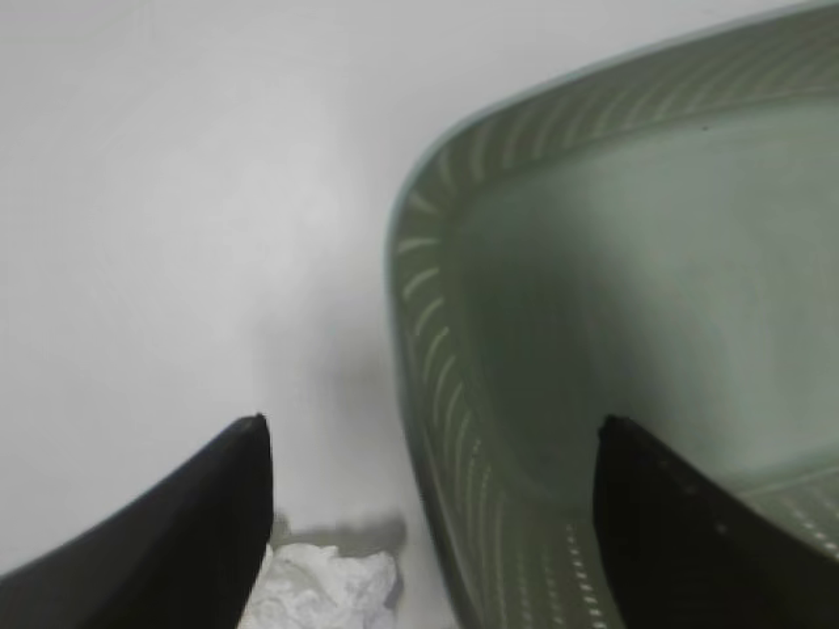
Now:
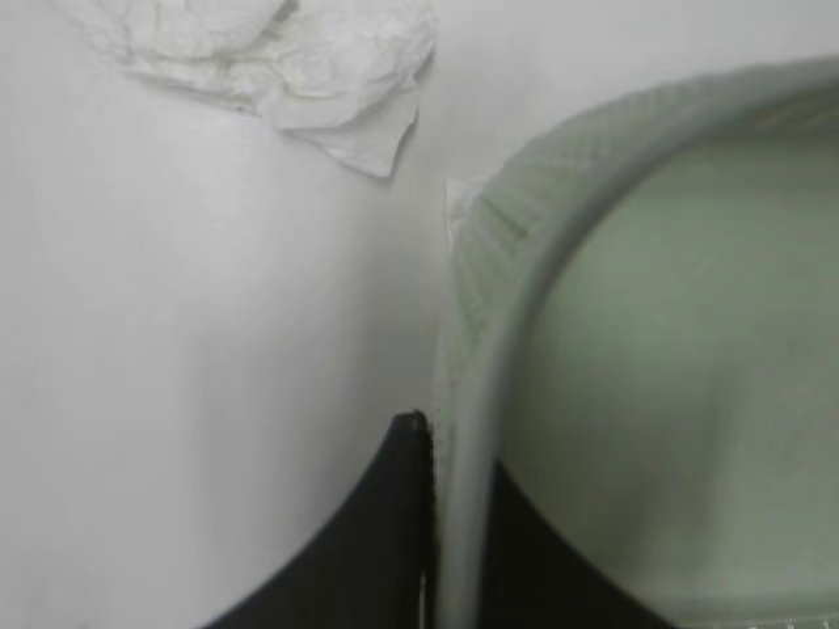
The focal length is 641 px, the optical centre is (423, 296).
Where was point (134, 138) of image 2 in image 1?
out of view
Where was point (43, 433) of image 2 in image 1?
out of view
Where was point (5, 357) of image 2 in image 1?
out of view
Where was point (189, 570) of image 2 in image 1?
out of view
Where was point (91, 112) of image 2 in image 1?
out of view
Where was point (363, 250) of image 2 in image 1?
out of view
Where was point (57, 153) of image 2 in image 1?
out of view
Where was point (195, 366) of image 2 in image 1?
out of view
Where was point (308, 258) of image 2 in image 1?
out of view
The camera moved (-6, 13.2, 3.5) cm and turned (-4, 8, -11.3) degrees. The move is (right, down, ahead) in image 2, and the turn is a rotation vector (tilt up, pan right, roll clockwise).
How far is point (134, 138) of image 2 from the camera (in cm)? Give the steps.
In image 1: out of view, so can't triangulate
Depth ≈ 17.5 cm
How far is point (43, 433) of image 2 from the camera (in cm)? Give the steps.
In image 1: out of view, so can't triangulate
Depth ≈ 19.2 cm
